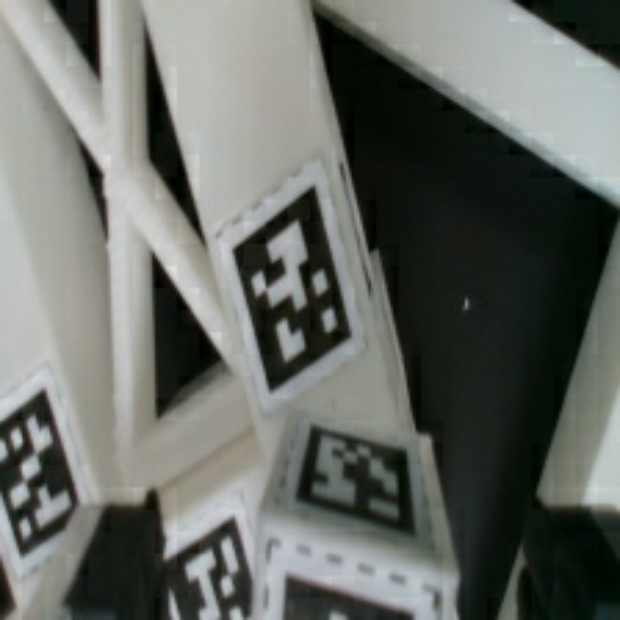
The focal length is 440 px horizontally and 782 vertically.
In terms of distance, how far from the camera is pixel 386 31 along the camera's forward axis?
0.484ft

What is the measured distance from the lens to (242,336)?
96mm

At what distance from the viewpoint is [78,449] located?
0.10 meters

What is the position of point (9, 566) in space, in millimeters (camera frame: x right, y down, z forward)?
(-77, 37, 111)

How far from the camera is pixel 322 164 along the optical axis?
0.09m

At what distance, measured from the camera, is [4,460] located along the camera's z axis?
0.351 ft

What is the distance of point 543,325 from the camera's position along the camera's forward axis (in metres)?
0.18

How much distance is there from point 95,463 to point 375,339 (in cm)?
7.0

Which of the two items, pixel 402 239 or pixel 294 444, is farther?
pixel 402 239

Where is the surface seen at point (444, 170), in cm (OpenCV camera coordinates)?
(5.3, -3.1, 18.0)

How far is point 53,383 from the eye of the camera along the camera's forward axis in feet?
0.34

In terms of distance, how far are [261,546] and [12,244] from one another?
0.250 ft

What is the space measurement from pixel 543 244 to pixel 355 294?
12.2 centimetres

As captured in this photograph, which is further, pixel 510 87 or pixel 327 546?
pixel 510 87

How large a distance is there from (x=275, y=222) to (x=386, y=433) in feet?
0.11

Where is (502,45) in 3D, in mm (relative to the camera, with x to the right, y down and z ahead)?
(61, -48, 143)

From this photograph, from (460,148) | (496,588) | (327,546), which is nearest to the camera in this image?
(327,546)

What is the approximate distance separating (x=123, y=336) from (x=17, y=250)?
2.5 centimetres

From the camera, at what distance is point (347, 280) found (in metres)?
0.09

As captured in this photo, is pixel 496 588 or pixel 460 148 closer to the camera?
pixel 460 148

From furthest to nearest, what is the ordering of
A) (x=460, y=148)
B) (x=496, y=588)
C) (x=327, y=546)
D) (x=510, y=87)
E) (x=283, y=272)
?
(x=496, y=588)
(x=460, y=148)
(x=510, y=87)
(x=283, y=272)
(x=327, y=546)

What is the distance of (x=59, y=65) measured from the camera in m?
0.10

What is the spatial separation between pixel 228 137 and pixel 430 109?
110 mm
